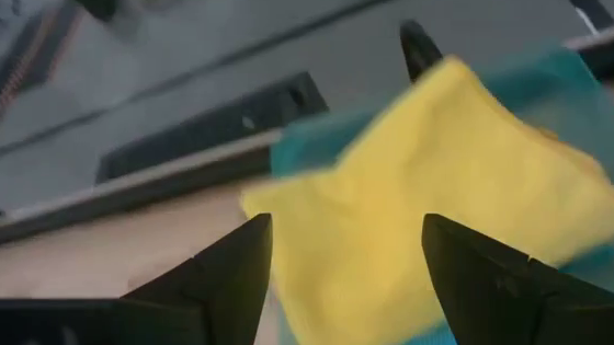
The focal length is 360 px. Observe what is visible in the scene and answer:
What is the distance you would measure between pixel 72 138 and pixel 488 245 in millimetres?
2735

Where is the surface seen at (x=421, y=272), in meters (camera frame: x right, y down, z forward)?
(0.060, 0.052, 0.184)

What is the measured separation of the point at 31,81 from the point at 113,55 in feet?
3.192

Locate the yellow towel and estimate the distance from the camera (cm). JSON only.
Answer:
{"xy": [443, 174], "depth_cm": 19.9}

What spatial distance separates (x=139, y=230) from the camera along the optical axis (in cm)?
35.3

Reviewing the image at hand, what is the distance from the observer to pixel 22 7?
11.387 ft

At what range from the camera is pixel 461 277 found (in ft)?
0.268

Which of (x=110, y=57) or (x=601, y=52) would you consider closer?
(x=601, y=52)

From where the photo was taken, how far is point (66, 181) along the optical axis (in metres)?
2.093

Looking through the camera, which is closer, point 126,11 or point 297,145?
point 297,145

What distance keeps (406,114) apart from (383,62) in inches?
55.41

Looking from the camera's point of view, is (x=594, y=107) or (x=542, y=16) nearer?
(x=594, y=107)

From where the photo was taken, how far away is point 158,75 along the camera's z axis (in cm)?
226.9

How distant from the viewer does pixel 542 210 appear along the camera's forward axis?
0.569 ft

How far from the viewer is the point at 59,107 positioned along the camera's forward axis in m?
2.598

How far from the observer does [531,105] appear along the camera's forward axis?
24.7 centimetres

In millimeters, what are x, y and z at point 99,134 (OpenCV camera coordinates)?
(-1287, -238, 2211)

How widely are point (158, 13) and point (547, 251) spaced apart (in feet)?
10.208
